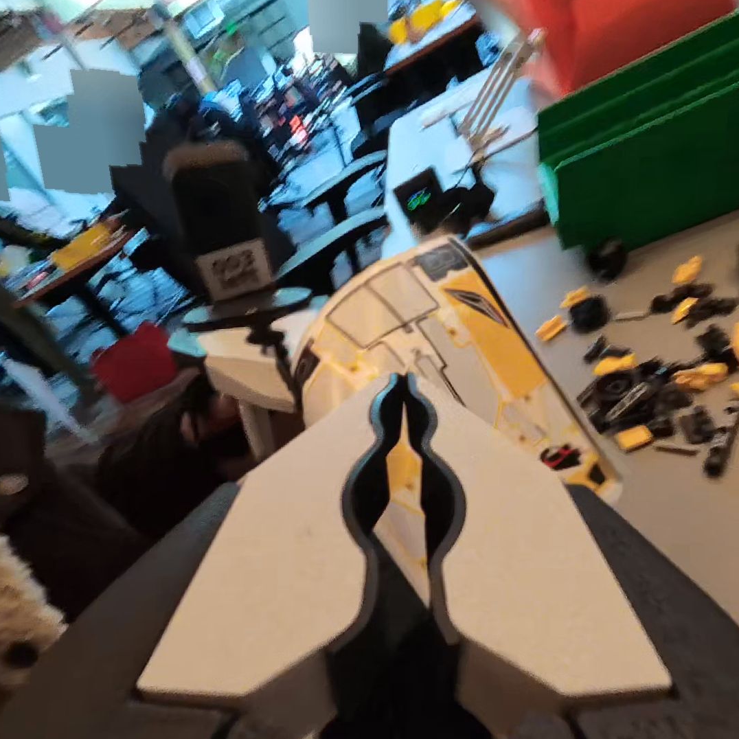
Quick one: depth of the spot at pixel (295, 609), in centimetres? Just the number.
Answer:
7.1
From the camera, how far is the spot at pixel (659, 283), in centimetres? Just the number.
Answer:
44.7
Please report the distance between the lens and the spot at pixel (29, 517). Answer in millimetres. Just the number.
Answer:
308
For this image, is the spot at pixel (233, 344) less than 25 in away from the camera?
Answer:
Yes.
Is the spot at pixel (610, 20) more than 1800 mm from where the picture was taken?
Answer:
No.
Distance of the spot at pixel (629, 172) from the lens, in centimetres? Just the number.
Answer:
46.3
